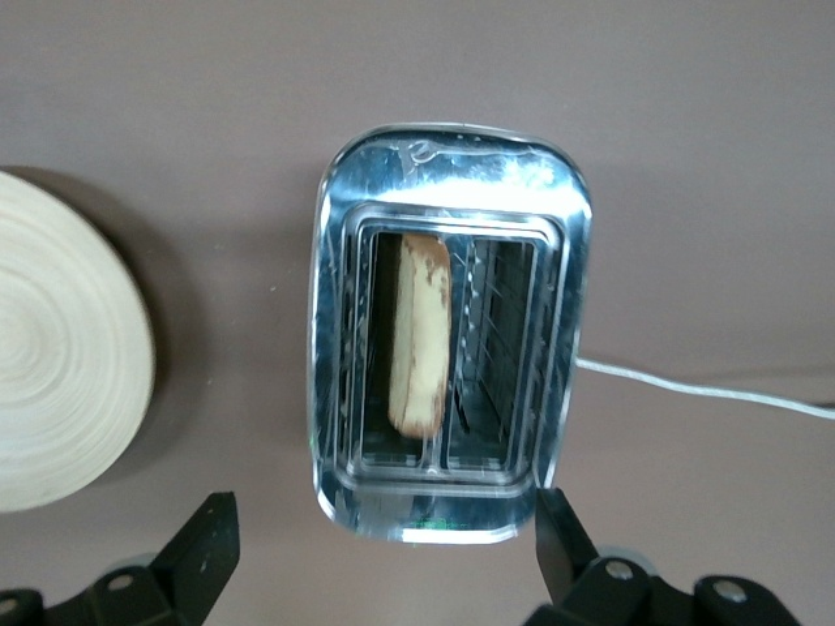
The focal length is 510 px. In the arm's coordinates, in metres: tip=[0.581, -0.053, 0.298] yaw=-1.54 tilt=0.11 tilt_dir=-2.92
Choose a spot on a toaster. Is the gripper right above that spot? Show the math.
Toaster: at (493, 194)
Where the gripper would land: (393, 384)
Gap right in the image ~ 0.055 m
Gap up in the image ~ 0.096 m
Image right, in the arm's axes = (cos(yaw), sin(yaw)) = (cos(-1.54), sin(-1.54)) = (0.031, -1.000)
Image up, in the arm's axes = (-sin(yaw), cos(yaw)) = (1.000, 0.031)
Move = gap right * image right + gap up * image up = 0.055 * (0.031, -1.000) + 0.096 * (1.000, 0.031) = (0.098, -0.052) m
Goal = tip + move = (0.581, -0.053) + (0.098, -0.052) = (0.679, -0.105) m
Length of the move = sqrt(0.098**2 + (-0.052)**2) = 0.111 m
Lined up (within 0.02 m)? 0.111 >= 0.02, so no
